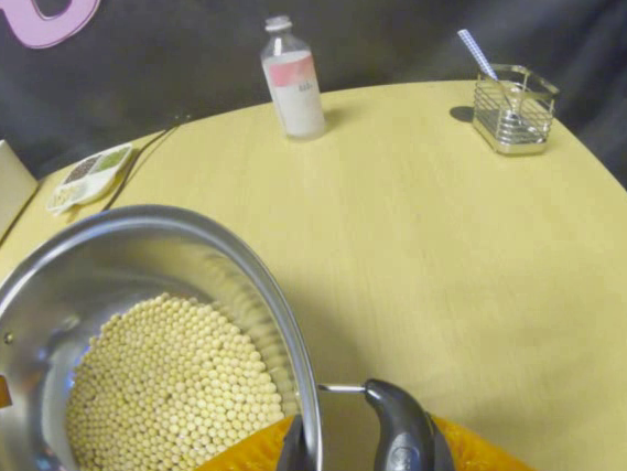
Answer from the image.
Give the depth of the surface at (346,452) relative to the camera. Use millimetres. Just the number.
193

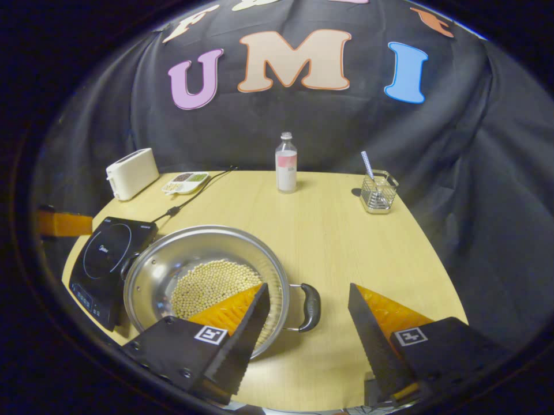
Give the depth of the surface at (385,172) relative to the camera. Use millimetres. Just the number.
466

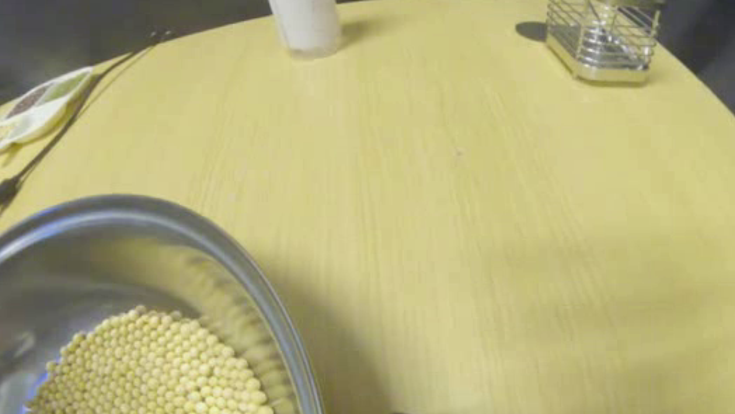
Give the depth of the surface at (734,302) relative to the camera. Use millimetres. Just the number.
190

